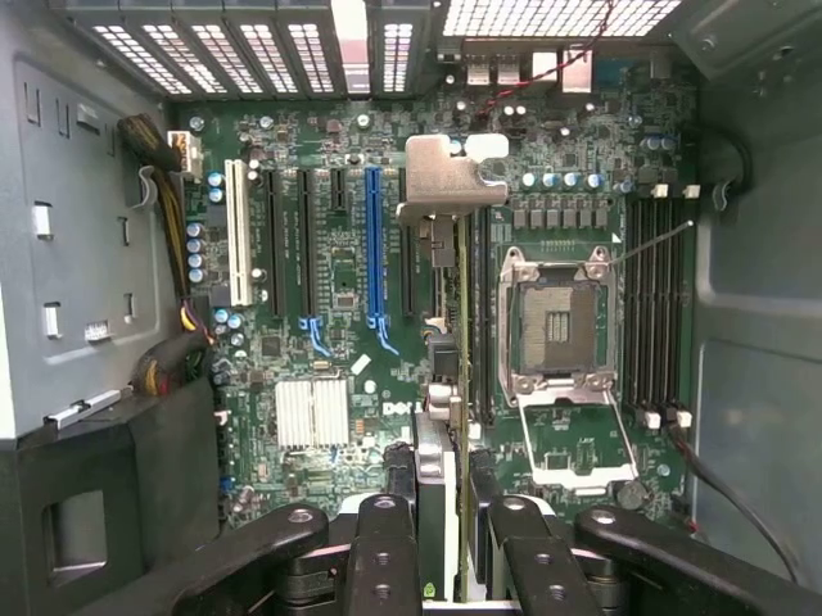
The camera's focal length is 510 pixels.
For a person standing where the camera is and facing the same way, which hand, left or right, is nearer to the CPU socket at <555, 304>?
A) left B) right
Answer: B)
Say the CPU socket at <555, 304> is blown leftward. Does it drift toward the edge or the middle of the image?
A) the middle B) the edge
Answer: A)
